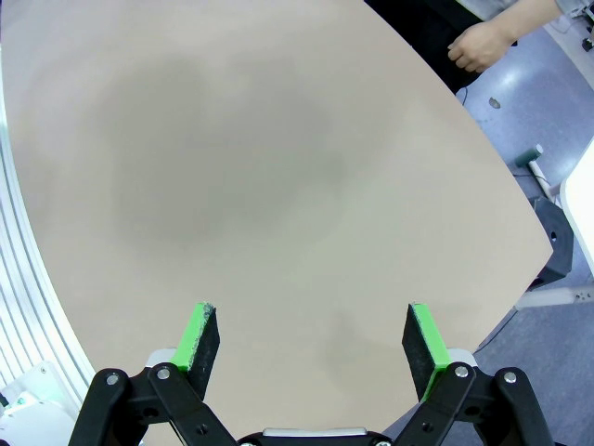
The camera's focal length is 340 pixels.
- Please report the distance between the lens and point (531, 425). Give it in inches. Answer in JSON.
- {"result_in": 2.5}
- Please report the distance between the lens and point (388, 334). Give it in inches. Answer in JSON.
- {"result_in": 13.8}
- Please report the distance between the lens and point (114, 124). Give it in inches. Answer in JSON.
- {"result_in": 14.4}
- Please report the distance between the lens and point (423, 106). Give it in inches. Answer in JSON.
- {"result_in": 16.9}
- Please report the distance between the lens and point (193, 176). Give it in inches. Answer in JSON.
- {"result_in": 14.3}
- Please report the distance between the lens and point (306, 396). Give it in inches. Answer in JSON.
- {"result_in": 12.8}
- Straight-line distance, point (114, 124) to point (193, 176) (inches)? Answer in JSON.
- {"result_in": 5.3}
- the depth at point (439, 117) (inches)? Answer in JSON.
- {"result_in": 16.9}
